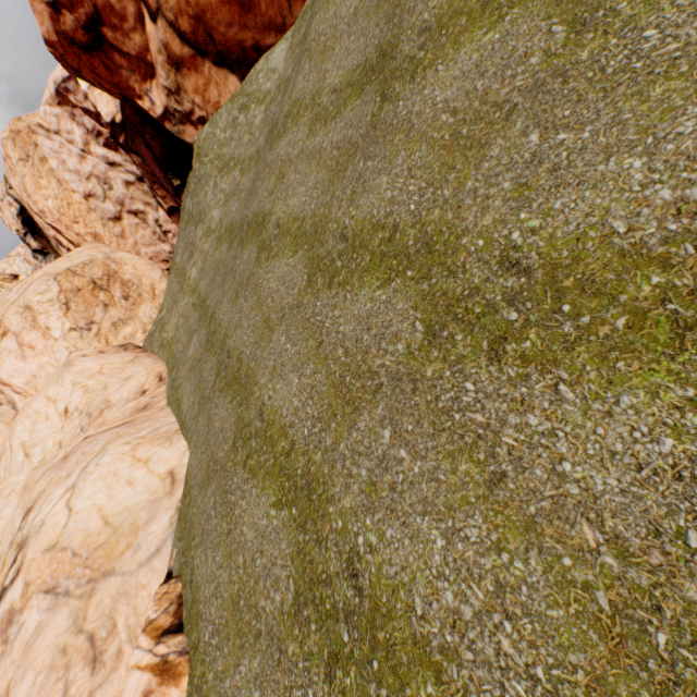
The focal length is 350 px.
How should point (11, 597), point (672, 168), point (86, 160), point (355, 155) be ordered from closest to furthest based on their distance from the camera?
point (672, 168) < point (355, 155) < point (11, 597) < point (86, 160)

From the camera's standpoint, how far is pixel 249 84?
17344 mm

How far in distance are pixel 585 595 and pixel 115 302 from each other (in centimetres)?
2764

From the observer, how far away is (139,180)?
152 ft

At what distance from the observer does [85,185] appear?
49.7 metres

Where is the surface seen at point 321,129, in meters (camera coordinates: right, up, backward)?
(-0.58, 4.77, -7.57)

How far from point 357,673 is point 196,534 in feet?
15.2

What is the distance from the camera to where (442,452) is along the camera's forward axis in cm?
290

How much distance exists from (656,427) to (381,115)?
5.54 meters

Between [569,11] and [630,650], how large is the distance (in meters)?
5.05

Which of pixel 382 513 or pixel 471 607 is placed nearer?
pixel 471 607

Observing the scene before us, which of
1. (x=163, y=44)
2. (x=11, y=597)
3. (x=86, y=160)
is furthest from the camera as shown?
(x=86, y=160)

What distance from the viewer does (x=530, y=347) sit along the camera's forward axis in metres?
2.66

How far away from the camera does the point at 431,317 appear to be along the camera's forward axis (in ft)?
11.5

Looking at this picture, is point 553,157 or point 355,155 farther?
point 355,155

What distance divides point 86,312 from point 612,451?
27.5 m

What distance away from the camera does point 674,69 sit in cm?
250

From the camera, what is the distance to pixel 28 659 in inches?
272

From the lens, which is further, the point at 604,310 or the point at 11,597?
the point at 11,597

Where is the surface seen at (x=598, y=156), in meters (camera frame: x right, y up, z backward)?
(1.94, 1.49, -2.70)

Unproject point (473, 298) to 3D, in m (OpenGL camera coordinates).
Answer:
(1.14, 0.45, -3.19)

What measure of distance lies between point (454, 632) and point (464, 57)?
5.81 meters

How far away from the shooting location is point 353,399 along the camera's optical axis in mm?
3949
